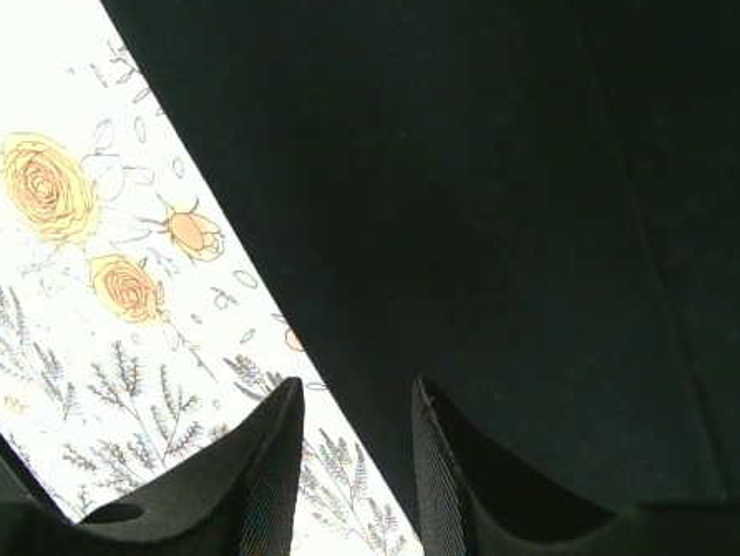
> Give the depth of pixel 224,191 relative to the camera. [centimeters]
18.7 cm.
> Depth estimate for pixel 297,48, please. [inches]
6.4 in.
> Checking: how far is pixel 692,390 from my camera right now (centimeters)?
17.6 cm.
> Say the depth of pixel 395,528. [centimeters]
23.9 cm.
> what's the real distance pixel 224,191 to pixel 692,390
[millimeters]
141 mm.
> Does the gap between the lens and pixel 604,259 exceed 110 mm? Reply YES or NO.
YES.
